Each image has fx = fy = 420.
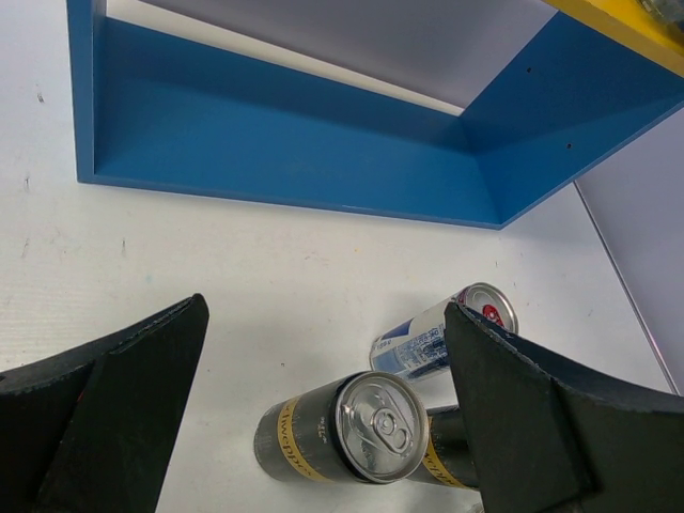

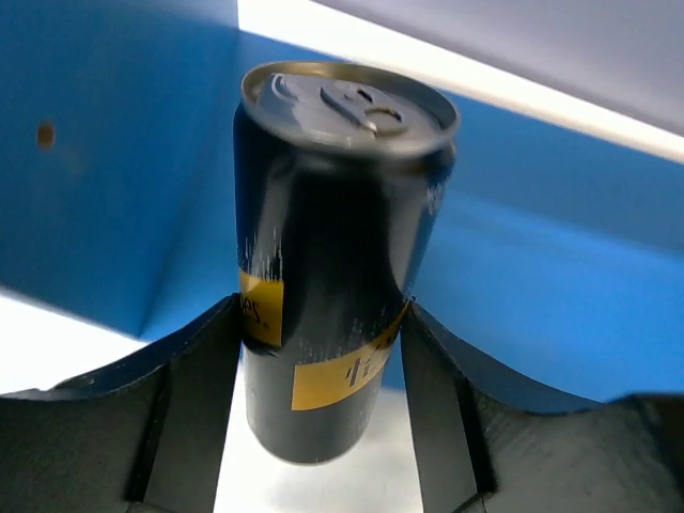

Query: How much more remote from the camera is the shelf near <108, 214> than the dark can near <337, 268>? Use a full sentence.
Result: The camera's distance to the shelf near <108, 214> is greater than its distance to the dark can near <337, 268> by 1.7 inches.
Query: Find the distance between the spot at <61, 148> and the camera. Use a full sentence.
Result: The camera is separated from the spot at <61, 148> by 4.0 inches.
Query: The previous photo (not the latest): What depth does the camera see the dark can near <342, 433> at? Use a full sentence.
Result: The range from the camera to the dark can near <342, 433> is 8.0 inches.
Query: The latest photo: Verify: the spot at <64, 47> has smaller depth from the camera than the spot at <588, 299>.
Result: Yep
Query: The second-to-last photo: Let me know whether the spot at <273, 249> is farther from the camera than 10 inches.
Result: Yep
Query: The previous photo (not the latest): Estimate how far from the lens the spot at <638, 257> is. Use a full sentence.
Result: The spot at <638, 257> appears at a camera distance of 29.0 inches.
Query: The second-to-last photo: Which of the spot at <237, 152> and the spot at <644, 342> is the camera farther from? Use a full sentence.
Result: Measured from the camera, the farther of the spot at <237, 152> and the spot at <644, 342> is the spot at <644, 342>.
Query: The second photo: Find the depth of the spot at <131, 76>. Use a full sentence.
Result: The spot at <131, 76> is at a depth of 5.1 inches.
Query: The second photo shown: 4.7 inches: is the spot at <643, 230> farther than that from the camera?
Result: Yep
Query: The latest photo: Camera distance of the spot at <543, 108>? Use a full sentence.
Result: The spot at <543, 108> appears at a camera distance of 11.7 inches.
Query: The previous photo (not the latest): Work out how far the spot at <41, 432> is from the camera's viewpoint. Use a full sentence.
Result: The z-distance from the camera to the spot at <41, 432> is 2.7 inches.
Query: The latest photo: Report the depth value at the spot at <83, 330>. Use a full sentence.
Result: The image puts the spot at <83, 330> at a depth of 8.2 inches.
